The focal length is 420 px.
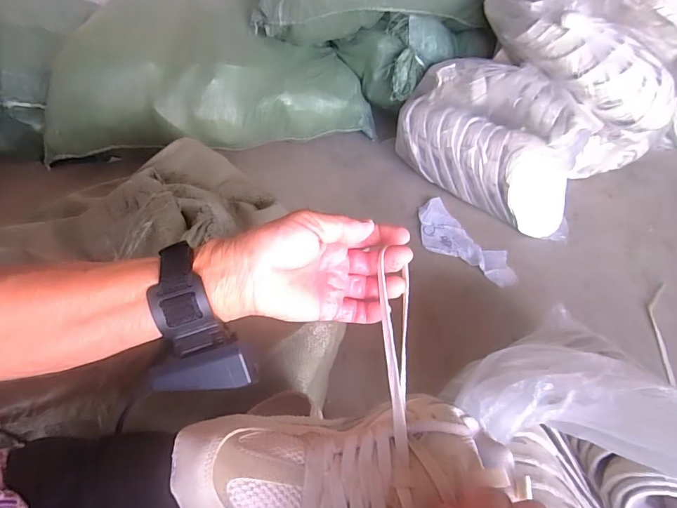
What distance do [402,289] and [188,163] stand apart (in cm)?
70.0

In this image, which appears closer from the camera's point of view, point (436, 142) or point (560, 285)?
point (560, 285)

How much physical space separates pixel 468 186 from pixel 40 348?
3.110 feet

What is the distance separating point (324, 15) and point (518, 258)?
0.791 meters

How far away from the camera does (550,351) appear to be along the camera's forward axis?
586 mm

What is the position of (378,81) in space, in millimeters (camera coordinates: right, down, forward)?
(119, -509, 1242)

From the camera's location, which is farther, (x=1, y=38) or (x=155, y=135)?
(x=1, y=38)

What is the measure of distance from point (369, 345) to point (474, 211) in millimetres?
475

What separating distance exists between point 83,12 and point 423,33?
111.3 centimetres

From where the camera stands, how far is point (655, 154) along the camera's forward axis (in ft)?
3.940

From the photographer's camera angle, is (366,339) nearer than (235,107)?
Yes

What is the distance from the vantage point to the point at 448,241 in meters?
1.000

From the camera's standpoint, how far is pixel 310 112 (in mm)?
1195

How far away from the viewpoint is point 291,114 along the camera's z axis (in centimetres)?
118.0

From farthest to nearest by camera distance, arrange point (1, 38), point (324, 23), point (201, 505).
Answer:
point (1, 38), point (324, 23), point (201, 505)

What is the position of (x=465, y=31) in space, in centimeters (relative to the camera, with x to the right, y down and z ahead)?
(36.9, -64.3, 122.2)

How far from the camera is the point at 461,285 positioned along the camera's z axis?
0.906 m

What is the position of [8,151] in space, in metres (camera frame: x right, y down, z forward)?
(-0.966, -0.299, 1.237)

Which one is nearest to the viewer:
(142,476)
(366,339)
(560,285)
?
(142,476)

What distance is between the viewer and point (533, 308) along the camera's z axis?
2.782 ft

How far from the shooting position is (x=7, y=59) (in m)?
1.236

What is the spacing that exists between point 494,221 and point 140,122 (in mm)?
952

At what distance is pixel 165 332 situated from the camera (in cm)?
27.6
